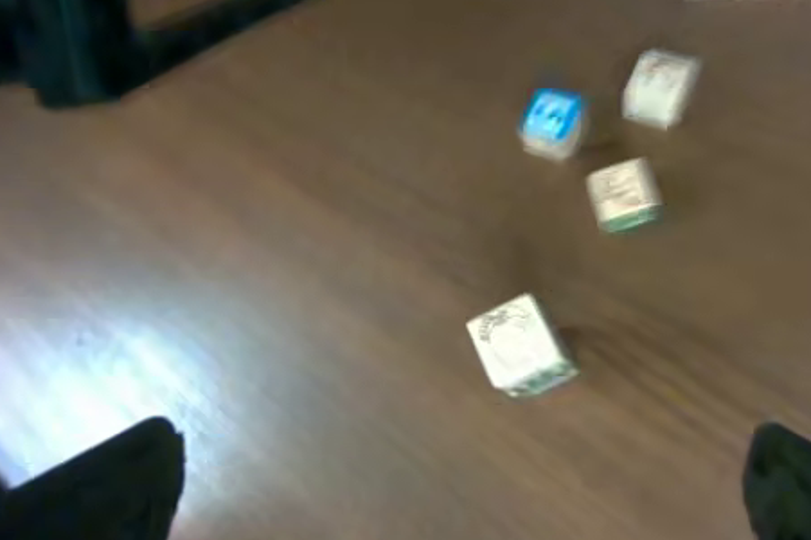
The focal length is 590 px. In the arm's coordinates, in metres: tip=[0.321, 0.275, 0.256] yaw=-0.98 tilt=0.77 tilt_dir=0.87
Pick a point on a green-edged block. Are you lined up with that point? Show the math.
Green-edged block: pixel (648, 215)
Where the gripper would land if it went straight down: (583, 432)
Gap right in the picture ~ 0.047 m
Gap up in the picture ~ 0.122 m
Picture right, in the arm's axes = (cos(yaw), sin(yaw)) = (cos(-0.98), sin(-0.98)) = (0.557, -0.830)
Picture up, in the arm's axes = (-sin(yaw), cos(yaw)) = (0.830, 0.557)
Move = gap right * picture right + gap up * picture up = 0.047 * (0.557, -0.830) + 0.122 * (0.830, 0.557) = (0.127, 0.029) m
New position = tip + move = (0.321, 0.275) + (0.127, 0.029) = (0.448, 0.304) m
Length of the move = sqrt(0.127**2 + 0.029**2) = 0.130 m
Lined up (within 0.02 m)? 0.130 >= 0.02, so no
